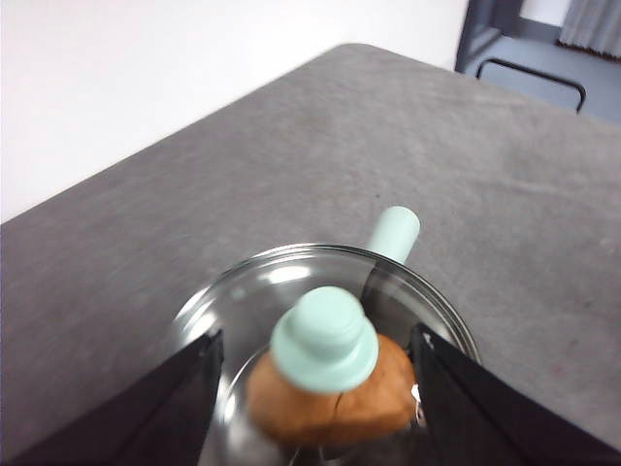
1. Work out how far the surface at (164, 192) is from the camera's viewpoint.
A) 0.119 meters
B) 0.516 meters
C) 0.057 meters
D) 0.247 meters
B) 0.516 meters
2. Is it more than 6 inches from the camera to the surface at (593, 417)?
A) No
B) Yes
B) Yes
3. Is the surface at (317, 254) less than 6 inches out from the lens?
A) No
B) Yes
A) No
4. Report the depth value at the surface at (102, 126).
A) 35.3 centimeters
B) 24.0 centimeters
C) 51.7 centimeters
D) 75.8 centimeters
C) 51.7 centimeters
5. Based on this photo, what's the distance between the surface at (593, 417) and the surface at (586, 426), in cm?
1.1 centimeters.
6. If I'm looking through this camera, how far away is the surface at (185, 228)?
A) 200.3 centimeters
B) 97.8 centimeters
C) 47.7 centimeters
C) 47.7 centimeters
